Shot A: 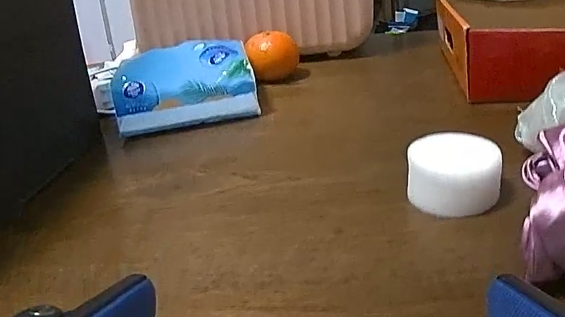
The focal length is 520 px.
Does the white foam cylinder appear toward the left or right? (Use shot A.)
right
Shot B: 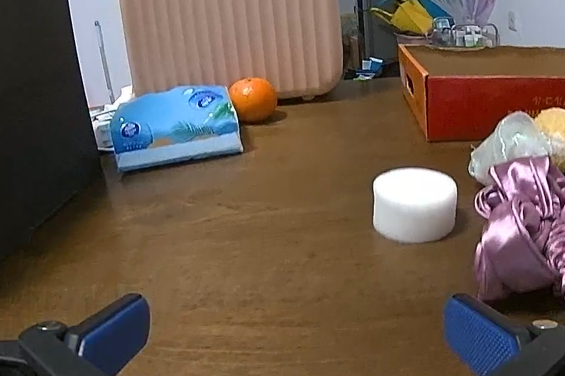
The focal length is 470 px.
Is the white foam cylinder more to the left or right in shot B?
right
